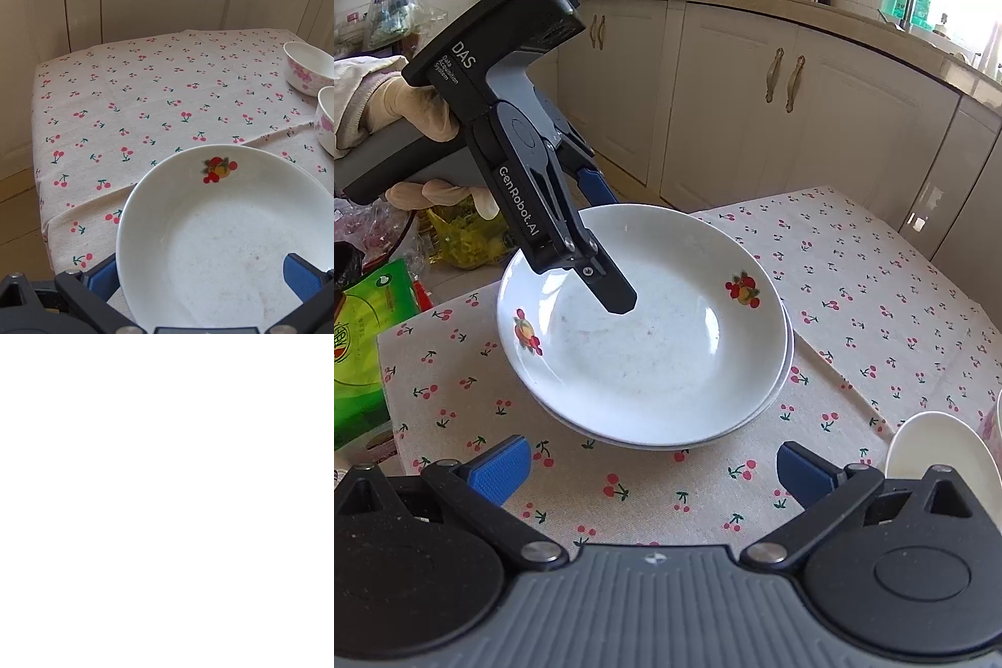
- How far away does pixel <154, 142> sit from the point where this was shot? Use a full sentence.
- Seen from the camera, pixel <154, 142> lies at a depth of 0.278 m.
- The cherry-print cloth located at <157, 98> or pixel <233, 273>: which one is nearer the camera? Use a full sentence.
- Depth-wise, of the cherry-print cloth located at <157, 98> and pixel <233, 273>, the nearer is pixel <233, 273>.
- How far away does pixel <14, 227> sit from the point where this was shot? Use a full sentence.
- The depth of pixel <14, 227> is 0.798 m.
